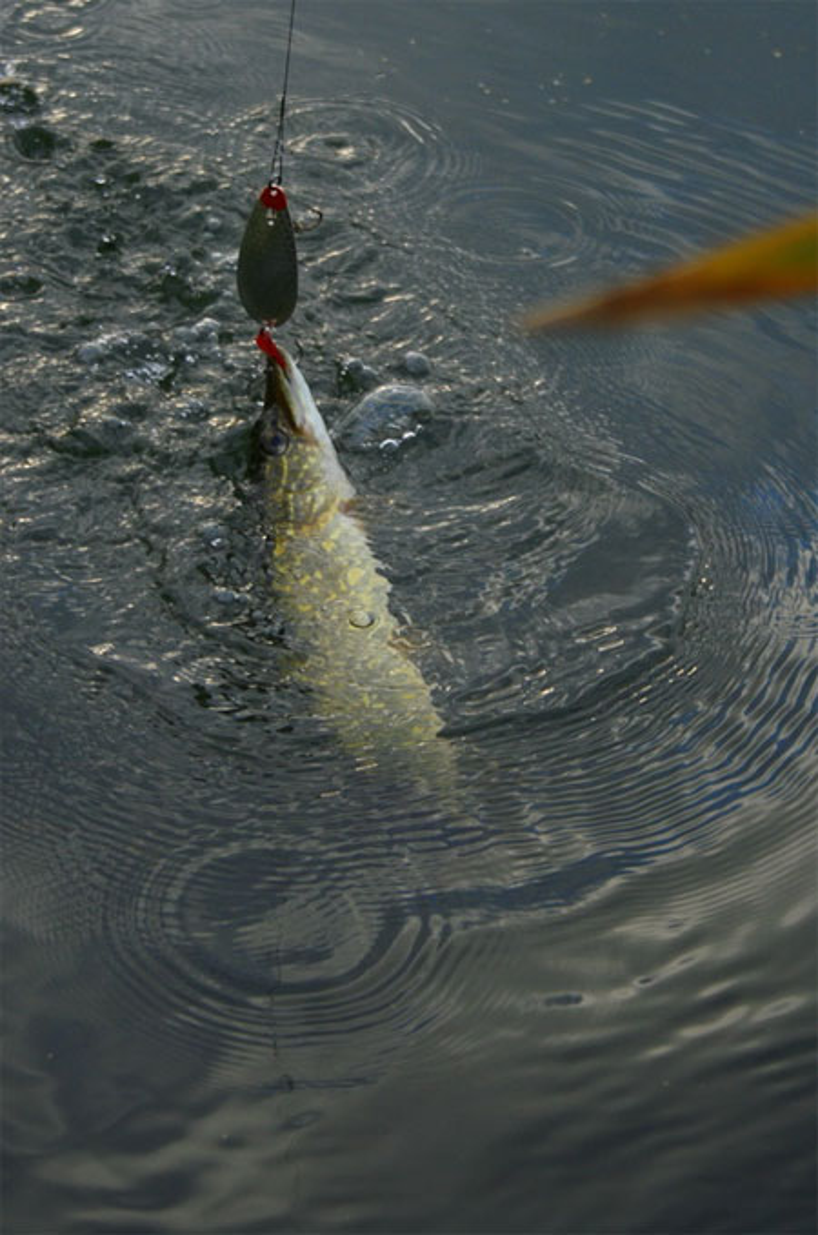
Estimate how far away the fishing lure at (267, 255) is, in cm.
339.3
